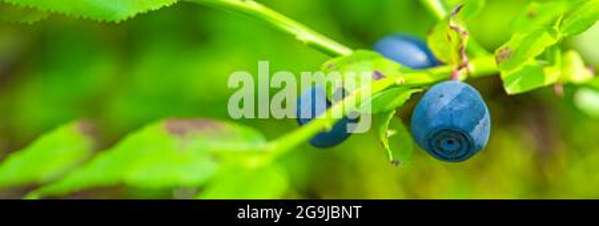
Prompt: Distance of the blueberry @ x=451, y=121 from the lens? Report lengths in millimetres.
Response: Approx. 146 millimeters

Prompt: What distance is the green leaf @ x=160, y=157 from the camera at? Report lengths in millimetres.
Response: Approx. 144 millimeters

Prompt: How long is the green leaf @ x=160, y=157 please? Report lengths in millimetres.
Response: Approx. 23 millimeters

